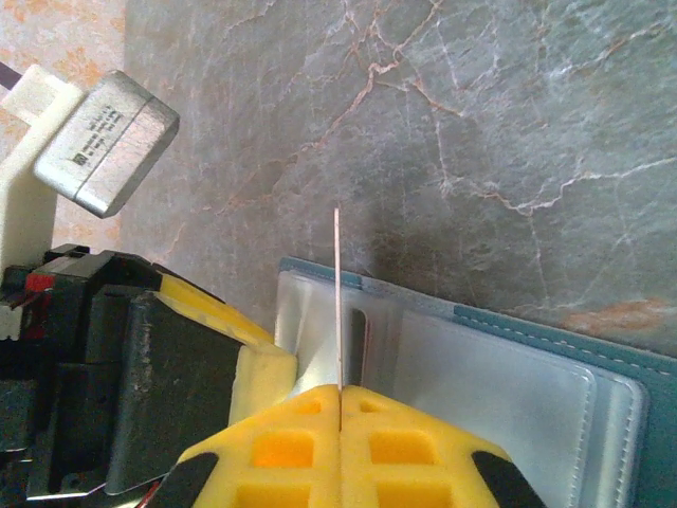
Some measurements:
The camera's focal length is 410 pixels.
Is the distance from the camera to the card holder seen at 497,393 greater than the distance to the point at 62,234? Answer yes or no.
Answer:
No
